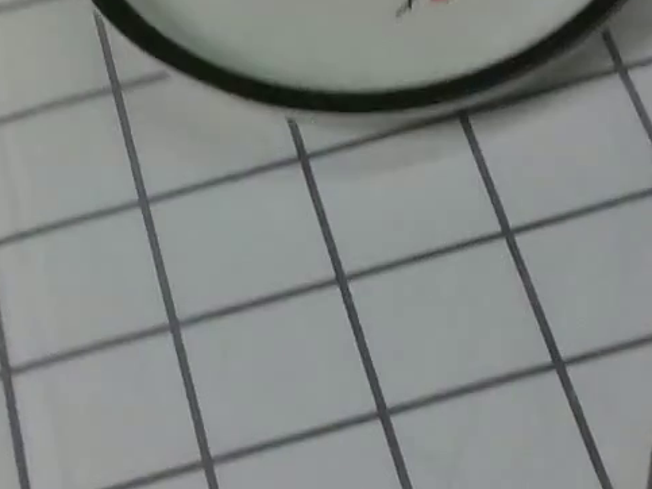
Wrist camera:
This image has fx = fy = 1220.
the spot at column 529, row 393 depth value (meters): 0.32
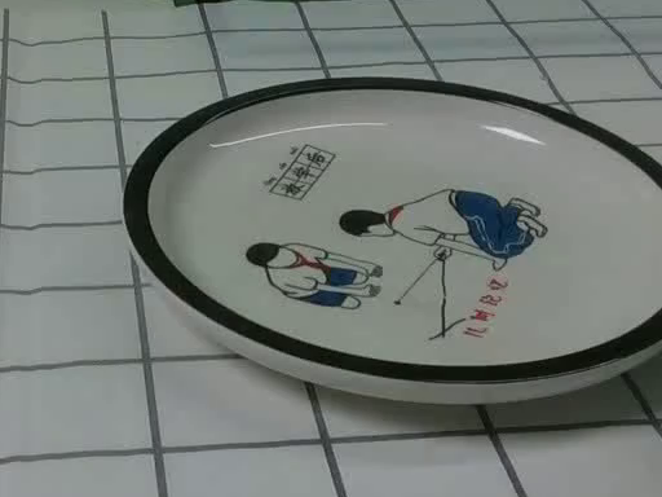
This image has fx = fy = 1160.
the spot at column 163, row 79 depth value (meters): 0.51
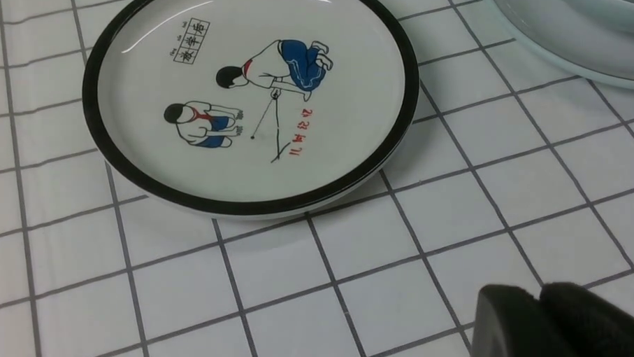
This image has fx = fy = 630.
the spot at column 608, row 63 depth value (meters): 0.39
